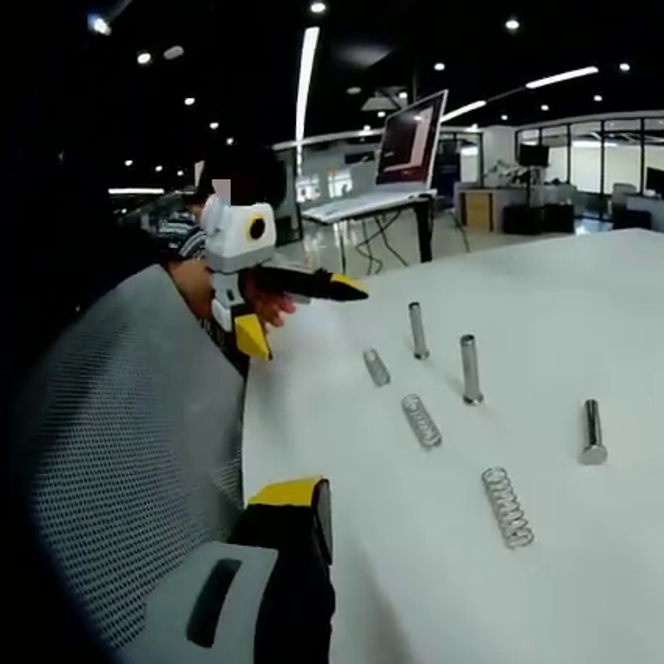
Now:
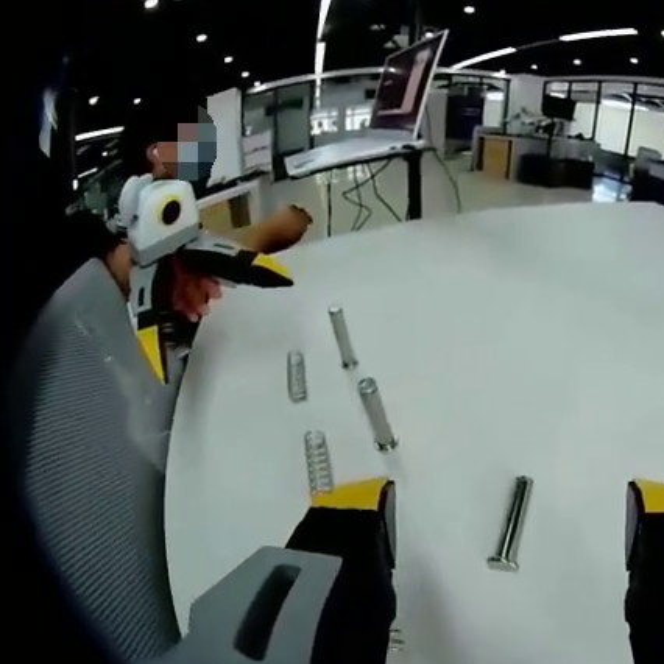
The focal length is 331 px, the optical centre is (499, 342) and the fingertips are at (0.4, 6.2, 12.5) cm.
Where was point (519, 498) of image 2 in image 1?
[592, 410]
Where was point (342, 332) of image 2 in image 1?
[417, 326]
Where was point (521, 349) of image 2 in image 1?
[558, 333]
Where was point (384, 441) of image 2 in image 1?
[472, 397]
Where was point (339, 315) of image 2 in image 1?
[416, 310]
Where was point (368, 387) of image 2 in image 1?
[468, 340]
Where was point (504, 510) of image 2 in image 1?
[582, 422]
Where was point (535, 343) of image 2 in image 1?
[568, 329]
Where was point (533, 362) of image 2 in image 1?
[571, 340]
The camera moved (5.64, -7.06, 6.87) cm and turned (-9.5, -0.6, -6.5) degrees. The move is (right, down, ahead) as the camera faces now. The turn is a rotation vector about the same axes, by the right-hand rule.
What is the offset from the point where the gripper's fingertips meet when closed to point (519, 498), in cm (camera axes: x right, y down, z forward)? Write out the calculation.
In image 1: (592, 410)
Lens distortion: small
With the camera's turn undone = (592, 410) rotated by (9.5, 0.6, 6.5) degrees = (589, 364)
Disparity in y = 364 − 498 = -134 px
Pixels from centre = 364 − 342 = 22 px
Depth = (focal length × move down − pixels from centre × move ahead) ÷ disparity = (331 × (-7.06) − 22 × 6.87) ÷ (-134) = (-2336.86 − 151.14) ÷ (-134) = -2488 ÷ (-134) = 18.6 cm
Right of the camera ≈ 1.2 cm
Down from the camera ≈ 9.5 cm
Offset = (right, down, depth) − fingertips = (1.2, 9.5, 18.6) − (0.4, 6.2, 12.5) = (0.8, 3.3, 6.1) cm
Would the fingertips close on that exact spot? no
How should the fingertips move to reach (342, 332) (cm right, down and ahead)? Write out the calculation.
In image 1: (417, 326)
Lens distortion: too large to triangulate
Depth by eye ≈ 24.5 cm
Right of the camera ≈ -12.6 cm
Down from the camera ≈ -0.8 cm
Offset = (right, down, depth) − fingertips = (-12.6, -0.8, 24.5) − (0.4, 6.2, 12.5) = (-13.0, -7.0, 12.0) cm
Would the fingertips close on that exact spot? no
